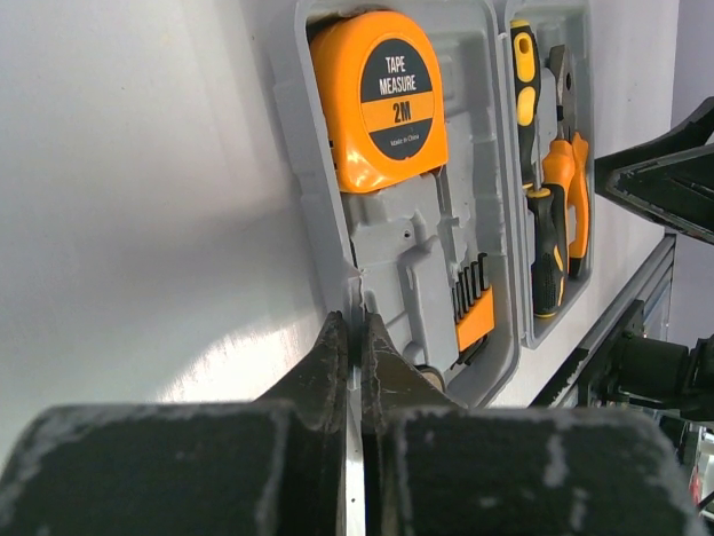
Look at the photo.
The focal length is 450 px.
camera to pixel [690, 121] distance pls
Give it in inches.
Somewhere near 13 inches.
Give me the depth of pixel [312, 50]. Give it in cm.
Looks like 14 centimeters.
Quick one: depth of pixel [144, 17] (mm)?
Estimated at 120 millimeters.
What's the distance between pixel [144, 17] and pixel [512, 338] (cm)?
~23 centimeters
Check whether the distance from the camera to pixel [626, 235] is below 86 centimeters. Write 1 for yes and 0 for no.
1
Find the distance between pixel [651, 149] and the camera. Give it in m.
Approximately 0.33 meters.
